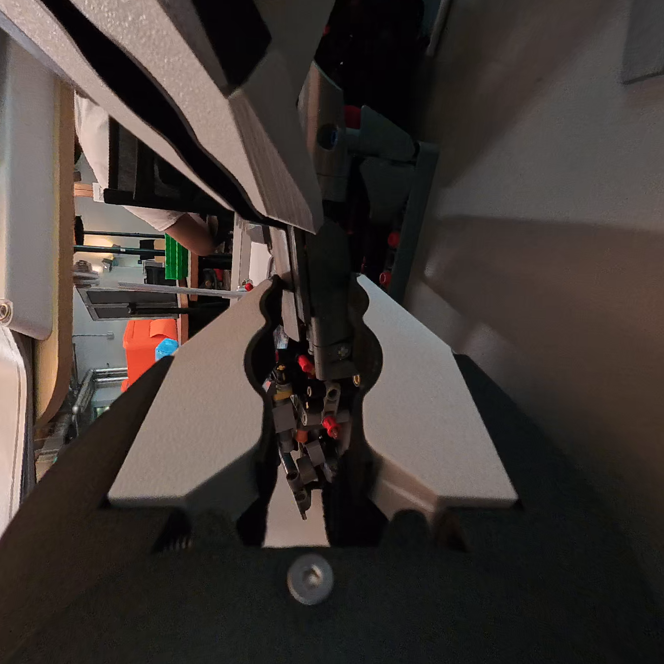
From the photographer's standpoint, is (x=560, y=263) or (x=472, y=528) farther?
(x=560, y=263)

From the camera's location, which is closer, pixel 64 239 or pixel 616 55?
pixel 616 55

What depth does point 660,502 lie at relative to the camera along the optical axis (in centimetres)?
8.1

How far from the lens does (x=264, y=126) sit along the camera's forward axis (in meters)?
0.078

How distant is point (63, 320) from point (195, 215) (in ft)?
3.750

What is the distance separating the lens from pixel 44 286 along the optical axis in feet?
0.706

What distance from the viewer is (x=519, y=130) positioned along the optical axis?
106mm

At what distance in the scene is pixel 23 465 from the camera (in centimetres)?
21.7

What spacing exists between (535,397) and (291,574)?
0.269 feet

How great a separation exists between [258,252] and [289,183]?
0.281m

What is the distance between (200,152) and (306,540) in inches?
10.35

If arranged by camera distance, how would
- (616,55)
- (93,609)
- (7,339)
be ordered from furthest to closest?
(7,339) > (616,55) > (93,609)

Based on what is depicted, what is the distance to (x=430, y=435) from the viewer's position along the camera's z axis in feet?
0.246

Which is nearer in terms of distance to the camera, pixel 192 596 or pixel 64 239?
pixel 192 596

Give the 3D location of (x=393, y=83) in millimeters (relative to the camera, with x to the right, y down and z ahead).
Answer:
(22, -94, 138)

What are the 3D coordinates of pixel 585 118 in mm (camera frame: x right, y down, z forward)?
(59, -51, 90)

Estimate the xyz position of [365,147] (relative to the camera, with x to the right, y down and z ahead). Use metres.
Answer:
(0.011, -0.063, 0.126)

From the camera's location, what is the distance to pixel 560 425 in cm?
9.9

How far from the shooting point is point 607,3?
84 millimetres

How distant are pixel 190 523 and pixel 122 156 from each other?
1.078 metres

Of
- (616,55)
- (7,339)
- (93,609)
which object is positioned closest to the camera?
(93,609)

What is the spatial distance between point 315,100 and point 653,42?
84 mm

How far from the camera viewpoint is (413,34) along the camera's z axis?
133mm
